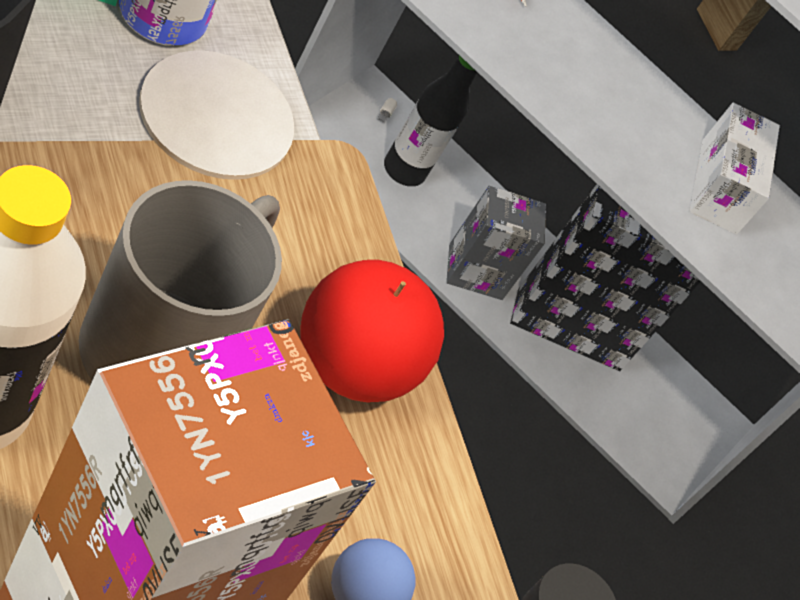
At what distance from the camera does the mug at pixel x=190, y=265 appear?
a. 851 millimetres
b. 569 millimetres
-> a. 851 millimetres
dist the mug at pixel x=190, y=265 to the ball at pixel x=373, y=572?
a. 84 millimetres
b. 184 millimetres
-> b. 184 millimetres
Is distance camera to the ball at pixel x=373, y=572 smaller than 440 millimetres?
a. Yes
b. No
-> b. No
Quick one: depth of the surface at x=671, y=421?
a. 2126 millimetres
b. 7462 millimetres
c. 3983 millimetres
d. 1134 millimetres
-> a. 2126 millimetres
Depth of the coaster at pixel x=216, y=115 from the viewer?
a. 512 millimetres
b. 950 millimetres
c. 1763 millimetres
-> b. 950 millimetres
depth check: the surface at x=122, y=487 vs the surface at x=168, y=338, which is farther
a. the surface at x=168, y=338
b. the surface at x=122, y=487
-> a. the surface at x=168, y=338
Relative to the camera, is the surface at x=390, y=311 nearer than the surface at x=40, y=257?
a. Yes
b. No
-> b. No
